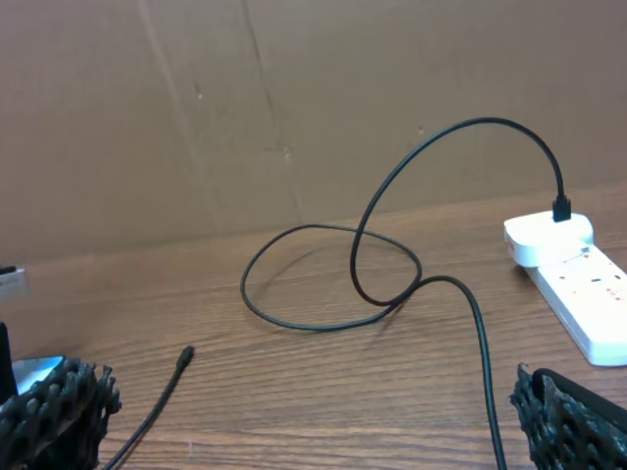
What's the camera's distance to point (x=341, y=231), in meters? 0.601 m
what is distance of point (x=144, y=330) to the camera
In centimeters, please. 49.0 cm
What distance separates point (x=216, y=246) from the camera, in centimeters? 66.4 cm
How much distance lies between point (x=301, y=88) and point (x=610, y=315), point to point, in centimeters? 43.9 cm
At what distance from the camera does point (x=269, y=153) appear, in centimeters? 62.3 cm
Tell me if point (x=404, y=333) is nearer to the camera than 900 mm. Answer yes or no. yes
